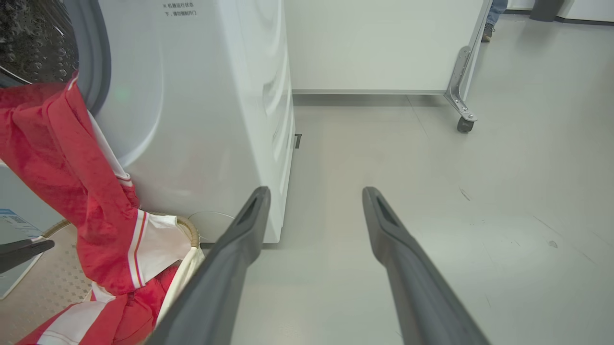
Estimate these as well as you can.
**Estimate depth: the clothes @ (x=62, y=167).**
12.9 inches.

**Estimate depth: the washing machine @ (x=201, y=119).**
11.0 inches.

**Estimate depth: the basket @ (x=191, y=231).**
14.5 inches.

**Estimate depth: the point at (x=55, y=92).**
12.2 inches.

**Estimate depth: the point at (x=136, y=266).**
15.4 inches.

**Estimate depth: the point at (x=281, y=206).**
20.3 inches.

